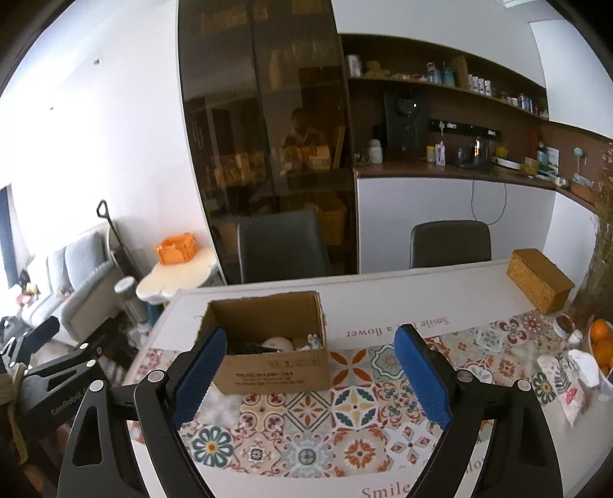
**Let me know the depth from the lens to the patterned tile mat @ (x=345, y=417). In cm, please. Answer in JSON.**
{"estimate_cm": 36.9}

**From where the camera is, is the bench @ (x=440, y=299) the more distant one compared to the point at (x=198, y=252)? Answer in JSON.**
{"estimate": false}

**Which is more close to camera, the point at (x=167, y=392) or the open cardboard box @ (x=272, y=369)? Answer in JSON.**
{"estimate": "point at (x=167, y=392)"}

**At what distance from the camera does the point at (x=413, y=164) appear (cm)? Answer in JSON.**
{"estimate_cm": 114.6}

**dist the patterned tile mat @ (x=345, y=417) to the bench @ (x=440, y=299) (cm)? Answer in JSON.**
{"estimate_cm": 43.2}

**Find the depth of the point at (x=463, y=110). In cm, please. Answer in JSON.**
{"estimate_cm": 109.0}

